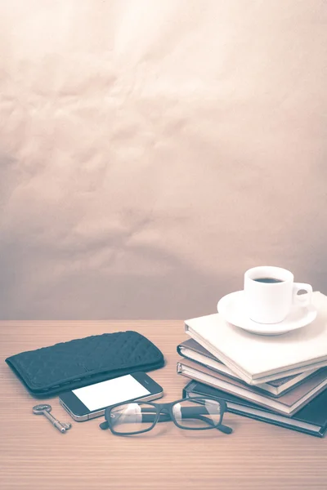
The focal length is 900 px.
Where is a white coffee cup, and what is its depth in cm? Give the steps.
Location: (273, 294)
Edge pixels: (244, 293), (311, 294)
Size in pixels = √((311 - 244)² + (294 - 293)²) = 67 px
Physical size ≈ 7.8 cm
Depth = focal length · physical size / size in pixels = 900 · 7.8 / 67 = 104.8 cm
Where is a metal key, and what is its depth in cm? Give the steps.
Location: (50, 417)
Edge pixels: (35, 405), (67, 429)
Size in pixels = √((67 - 35)² + (429 - 405)²) = 40 px
Physical size ≈ 4.5 cm
Depth = focal length · physical size / size in pixels = 900 · 4.5 / 40 = 101.2 cm
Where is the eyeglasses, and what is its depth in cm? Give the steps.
Location: (165, 413)
Edge pixels: (100, 425), (226, 410)
Size in pixels = √((226 - 100)² + (425 - 410)²) = 127 px
Physical size ≈ 14.0 cm
Depth = focal length · physical size / size in pixels = 900 · 14.0 / 127 = 99.2 cm
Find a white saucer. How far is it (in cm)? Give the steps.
Location: (244, 322)
Edge pixels: (217, 309), (312, 321)
Size in pixels = √((312 - 217)² + (321 - 309)²) = 96 px
Physical size ≈ 11.3 cm
Depth = focal length · physical size / size in pixels = 900 · 11.3 / 96 = 105.9 cm
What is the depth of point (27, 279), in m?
1.299
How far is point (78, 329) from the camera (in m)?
1.246
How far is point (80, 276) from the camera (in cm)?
129.6
